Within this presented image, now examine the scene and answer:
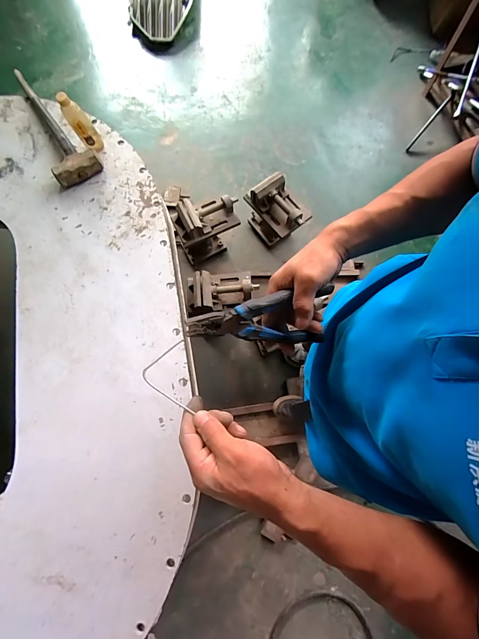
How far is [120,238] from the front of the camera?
3.321ft

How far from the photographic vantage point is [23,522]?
81.1cm

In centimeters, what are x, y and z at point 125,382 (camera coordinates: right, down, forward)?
(-32.6, 18.0, 89.4)

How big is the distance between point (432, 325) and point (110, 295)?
90.8 cm

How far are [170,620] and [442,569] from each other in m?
1.305

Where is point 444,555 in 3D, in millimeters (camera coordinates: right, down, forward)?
(197, 227, 303)

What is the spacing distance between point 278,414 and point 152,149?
5.025ft

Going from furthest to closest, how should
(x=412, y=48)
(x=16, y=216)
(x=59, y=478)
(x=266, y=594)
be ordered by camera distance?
(x=412, y=48) > (x=266, y=594) > (x=16, y=216) > (x=59, y=478)

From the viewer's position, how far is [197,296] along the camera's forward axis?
1229 millimetres

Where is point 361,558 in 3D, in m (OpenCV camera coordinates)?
(0.111, 0.218, 0.286)

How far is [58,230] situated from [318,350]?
3.143 ft

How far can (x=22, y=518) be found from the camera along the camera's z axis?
0.815 metres

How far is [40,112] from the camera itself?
1110mm

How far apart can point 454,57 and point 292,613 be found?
2734mm

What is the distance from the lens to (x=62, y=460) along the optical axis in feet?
2.772

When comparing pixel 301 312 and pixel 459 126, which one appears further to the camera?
pixel 459 126

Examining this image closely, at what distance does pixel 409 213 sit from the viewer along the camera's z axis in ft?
1.248

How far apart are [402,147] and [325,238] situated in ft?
5.486

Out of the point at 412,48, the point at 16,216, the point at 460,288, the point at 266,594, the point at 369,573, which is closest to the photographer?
the point at 460,288

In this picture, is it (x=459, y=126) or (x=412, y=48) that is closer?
(x=459, y=126)

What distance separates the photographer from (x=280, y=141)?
5.794 feet

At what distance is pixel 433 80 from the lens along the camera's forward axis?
1649 millimetres

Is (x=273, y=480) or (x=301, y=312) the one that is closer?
(x=273, y=480)
